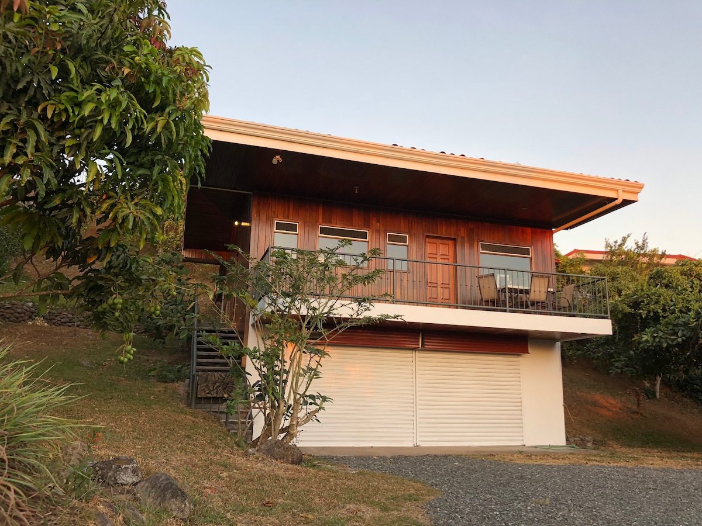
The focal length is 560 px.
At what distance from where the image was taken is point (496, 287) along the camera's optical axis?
11.2m

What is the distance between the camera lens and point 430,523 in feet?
15.3

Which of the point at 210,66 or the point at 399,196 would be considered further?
the point at 399,196

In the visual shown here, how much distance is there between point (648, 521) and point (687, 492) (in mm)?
1786

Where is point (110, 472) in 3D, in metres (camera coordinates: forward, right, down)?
(4.24, -1.81, 1.58)

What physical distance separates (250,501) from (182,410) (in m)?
4.91

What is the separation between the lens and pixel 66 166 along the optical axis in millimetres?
4086

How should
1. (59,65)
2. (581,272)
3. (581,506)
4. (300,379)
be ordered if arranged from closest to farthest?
1. (59,65)
2. (581,506)
3. (300,379)
4. (581,272)

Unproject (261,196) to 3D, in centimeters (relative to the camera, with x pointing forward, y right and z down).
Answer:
(1131, -181, -134)

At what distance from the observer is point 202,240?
1579 cm

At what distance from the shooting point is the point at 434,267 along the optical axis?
469 inches

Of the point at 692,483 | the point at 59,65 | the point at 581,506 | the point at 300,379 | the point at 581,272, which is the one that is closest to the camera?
the point at 59,65

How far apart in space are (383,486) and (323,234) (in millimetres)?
6303

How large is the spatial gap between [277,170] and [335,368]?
3.96 metres

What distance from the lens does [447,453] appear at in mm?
10000

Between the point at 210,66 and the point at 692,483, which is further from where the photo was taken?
the point at 692,483

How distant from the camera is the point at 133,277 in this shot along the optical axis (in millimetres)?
4727

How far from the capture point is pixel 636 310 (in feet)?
44.6

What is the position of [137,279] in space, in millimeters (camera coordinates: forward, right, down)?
(4754, -1811, 136)

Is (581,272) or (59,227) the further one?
(581,272)

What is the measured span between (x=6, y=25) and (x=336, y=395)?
861 centimetres

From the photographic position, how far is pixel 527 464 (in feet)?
27.4

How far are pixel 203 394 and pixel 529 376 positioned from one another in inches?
267
